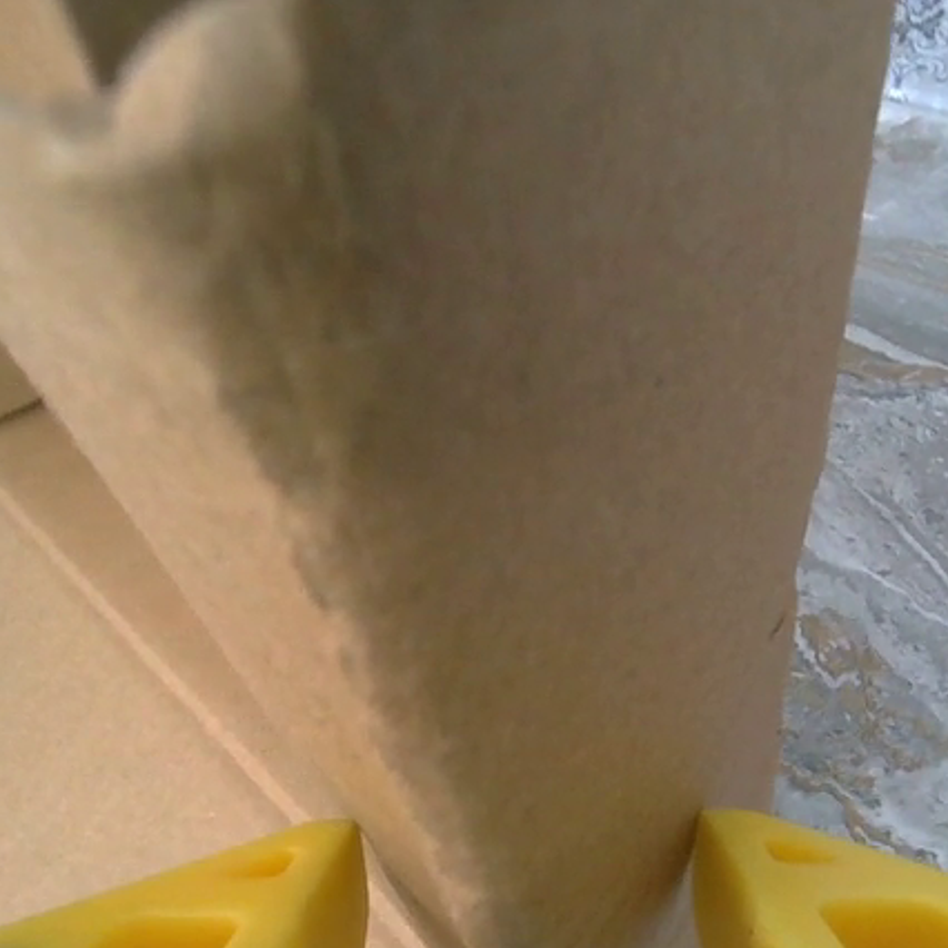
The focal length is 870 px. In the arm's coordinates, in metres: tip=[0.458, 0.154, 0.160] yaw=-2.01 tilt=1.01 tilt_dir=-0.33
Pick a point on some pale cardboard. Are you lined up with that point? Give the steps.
Pale cardboard: at (395, 441)
Where the gripper would land if lowered vertically: (529, 855)
Gap right in the image ~ 0.005 m, ignoring height (the point only appears left of the landing spot because of the viewpoint)
Gap up in the image ~ 0.007 m
Image right, in the arm's axes = (cos(yaw), sin(yaw)) = (cos(-2.01), sin(-2.01)) = (-0.425, -0.905)
Image up, in the arm's axes = (-sin(yaw), cos(yaw)) = (0.905, -0.425)
Move = gap right * image right + gap up * image up = 0.005 * (-0.425, -0.905) + 0.007 * (0.905, -0.425) = (0.004, -0.007) m
New position = tip + move = (0.458, 0.154) + (0.004, -0.007) = (0.462, 0.147) m
Distance to move = sqrt(0.004**2 + (-0.007)**2) = 0.008 m
Lined up (within 0.02 m)? 0.008 < 0.02, so yes
